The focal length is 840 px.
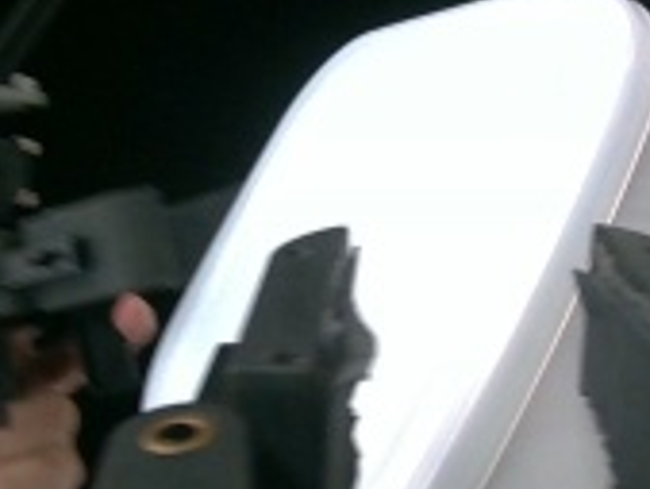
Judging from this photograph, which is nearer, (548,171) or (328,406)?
(328,406)

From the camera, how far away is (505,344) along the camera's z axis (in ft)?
0.359

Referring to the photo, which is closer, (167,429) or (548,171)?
(167,429)

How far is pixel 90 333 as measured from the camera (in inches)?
10.17

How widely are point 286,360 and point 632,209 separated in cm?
7.4

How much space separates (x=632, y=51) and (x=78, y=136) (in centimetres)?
109.3

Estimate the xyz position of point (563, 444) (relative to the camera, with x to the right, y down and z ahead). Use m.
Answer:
(0.036, 0.030, 0.122)

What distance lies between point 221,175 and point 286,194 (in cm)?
104.5

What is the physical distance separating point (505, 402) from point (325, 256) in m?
0.038

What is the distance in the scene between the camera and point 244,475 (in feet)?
0.215

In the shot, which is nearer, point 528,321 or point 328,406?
point 328,406

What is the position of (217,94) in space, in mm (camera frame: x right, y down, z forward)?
(-152, -216, 1227)

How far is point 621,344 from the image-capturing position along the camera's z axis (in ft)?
0.279

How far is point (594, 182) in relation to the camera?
0.123 metres

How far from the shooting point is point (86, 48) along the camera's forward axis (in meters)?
1.137

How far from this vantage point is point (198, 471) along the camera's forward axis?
6.6cm

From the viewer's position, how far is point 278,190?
0.718 ft
